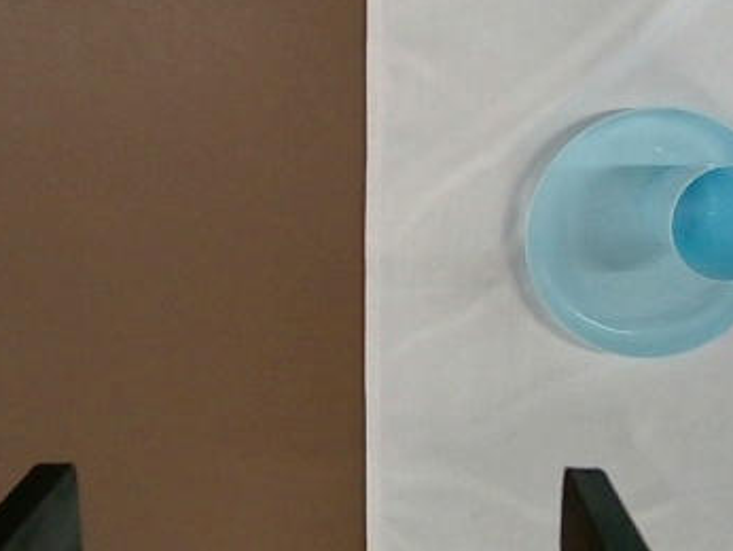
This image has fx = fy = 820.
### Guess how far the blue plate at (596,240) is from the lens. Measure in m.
0.598 m

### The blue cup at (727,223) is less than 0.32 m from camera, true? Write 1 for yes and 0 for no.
0

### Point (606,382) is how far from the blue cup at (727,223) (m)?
0.149 m

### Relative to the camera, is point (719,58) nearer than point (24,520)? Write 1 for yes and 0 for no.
0

